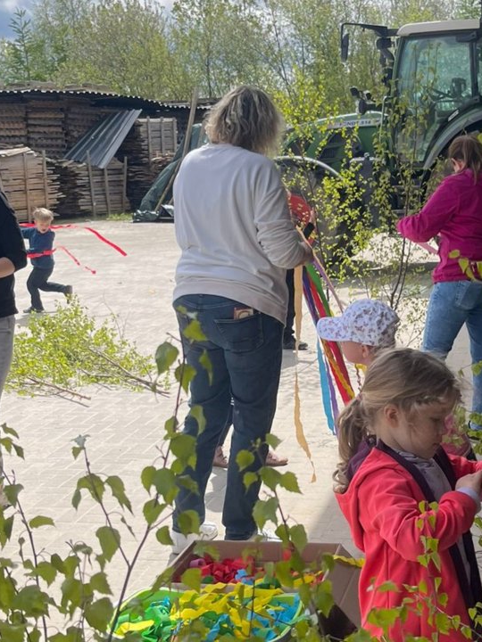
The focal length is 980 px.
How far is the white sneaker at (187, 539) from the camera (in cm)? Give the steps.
Opposite edges: (171, 541), (217, 532)
Physical size across the line of sight: about 21.6 cm
Size in the image = sqrt((217 - 171)^2 + (541 - 532)^2) = 47 px
Distance from the camera = focal length * physical size / size in the image = 980 * 21.6 / 47 = 450.4 cm
